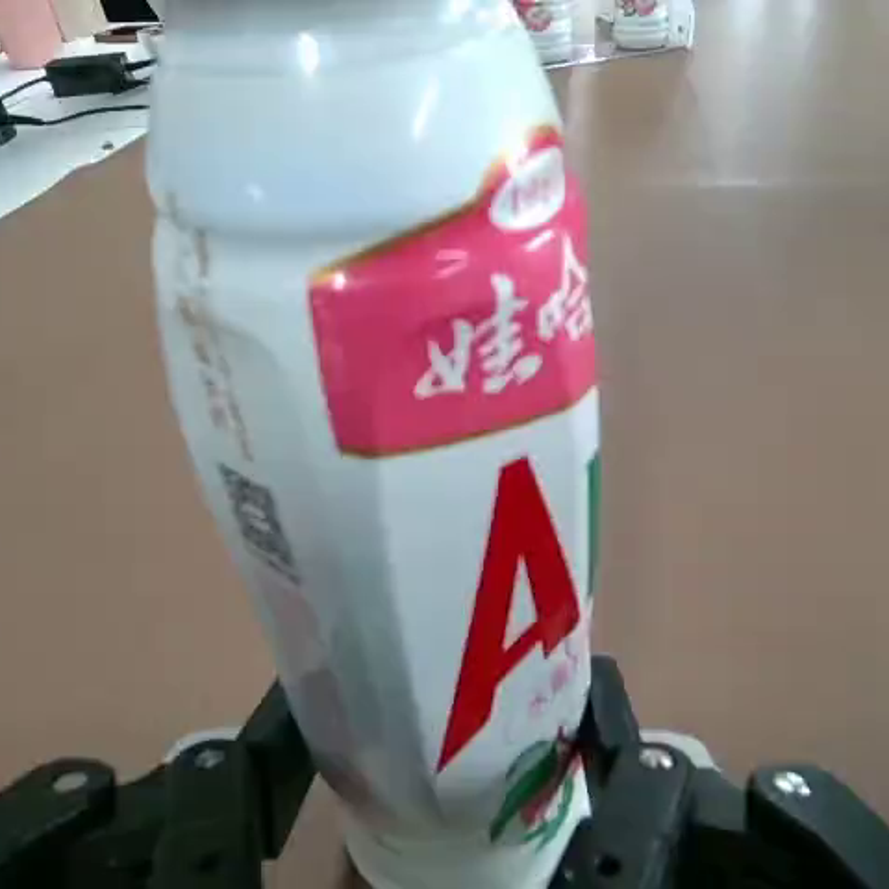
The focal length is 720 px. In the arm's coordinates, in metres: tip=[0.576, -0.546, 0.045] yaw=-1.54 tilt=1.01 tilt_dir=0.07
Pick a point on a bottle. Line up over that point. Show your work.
Bottle: pixel (376, 319)
Where the gripper would land: (474, 785)
Offset right in the image ≈ 0.006 m, after correcting for the viewing angle (in raw pixels, the point is left of the landing spot)
Offset up in the image ≈ -0.030 m, after correcting for the viewing angle (in raw pixels, the point is above the landing spot)
Image right, in the arm's axes = (cos(yaw), sin(yaw)) = (cos(-1.54), sin(-1.54)) = (0.031, -1.000)
Image up, in the arm's axes = (-sin(yaw), cos(yaw)) = (1.000, 0.031)
Move = offset right × image right + offset up × image up = 0.006 × (0.031, -1.000) + (-0.030) × (1.000, 0.031) = (-0.030, -0.007) m
Goal = tip + move = (0.576, -0.546) + (-0.030, -0.007) = (0.546, -0.553) m
Distance to move = √((-0.030)² + (-0.007)²) = 0.031 m
Already lined up (within 0.02 m)? 0.031 ≥ 0.02, so no
